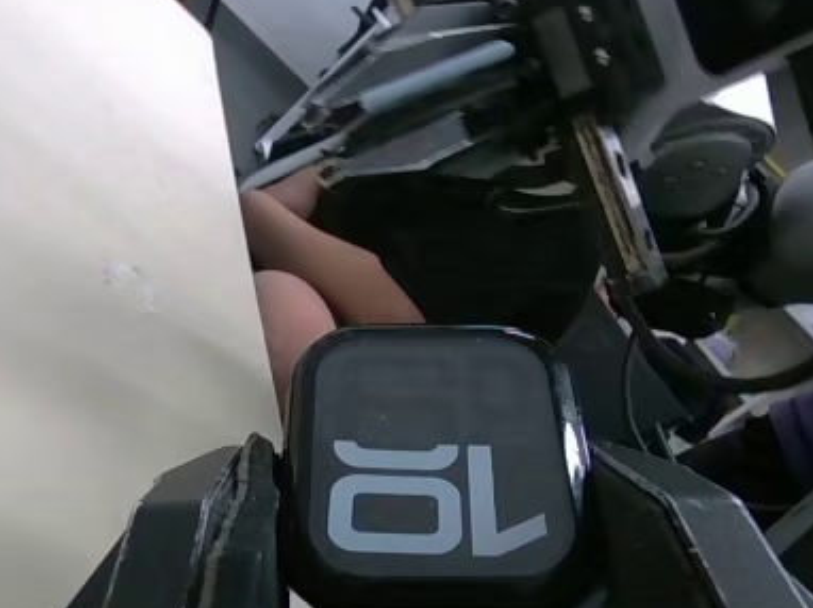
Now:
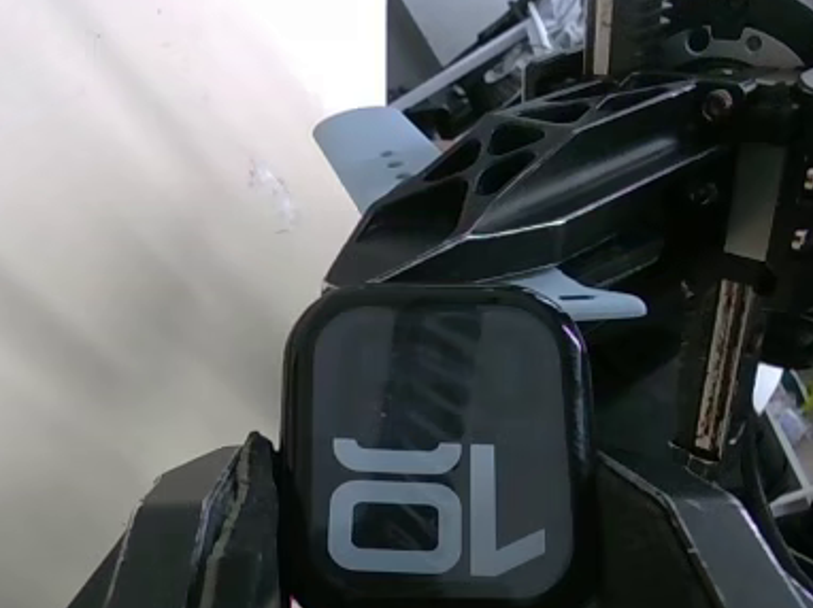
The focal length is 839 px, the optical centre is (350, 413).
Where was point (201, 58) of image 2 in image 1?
[33, 179]
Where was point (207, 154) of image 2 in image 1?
[56, 265]
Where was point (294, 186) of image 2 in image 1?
[149, 269]
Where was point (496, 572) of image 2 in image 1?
moved
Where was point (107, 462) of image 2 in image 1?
[11, 564]
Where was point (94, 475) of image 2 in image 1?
[2, 578]
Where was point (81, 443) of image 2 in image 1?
out of view
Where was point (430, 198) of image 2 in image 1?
moved
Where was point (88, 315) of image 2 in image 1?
out of view
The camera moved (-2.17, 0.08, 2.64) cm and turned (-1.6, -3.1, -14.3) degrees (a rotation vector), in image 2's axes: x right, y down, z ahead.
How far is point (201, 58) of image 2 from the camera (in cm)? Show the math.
Same point in image 1: (33, 179)
Lens distortion: small
Corrected for the turn = (33, 179) rotated by (1.6, 3.1, 14.3) degrees = (150, 93)
Shift in x = 150 − 201 = -51 px
Pixels from centre = 150 − 350 = -200 px
Depth = (focal length × move right − pixels from centre × move ahead) ÷ shift = (839 × (-2.17) − (-200) × 2.64) ÷ (-51) = (-1820.63 − (-528)) ÷ (-51) = -1292.63 ÷ (-51) = 25.3 cm
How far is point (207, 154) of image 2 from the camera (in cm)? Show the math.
Same point in image 1: (56, 265)
Lens distortion: small
Corrected for the turn = (56, 265) rotated by (1.6, 3.1, 14.3) degrees = (152, 182)
Shift in x = 152 − 207 = -55 px
Pixels from centre = 152 − 350 = -198 px
Depth = (focal length × move right − pixels from centre × move ahead) ÷ shift = (839 × (-2.17) − (-198) × 2.64) ÷ (-55) = (-1820.63 − (-522.72)) ÷ (-55) = -1297.91 ÷ (-55) = 23.6 cm
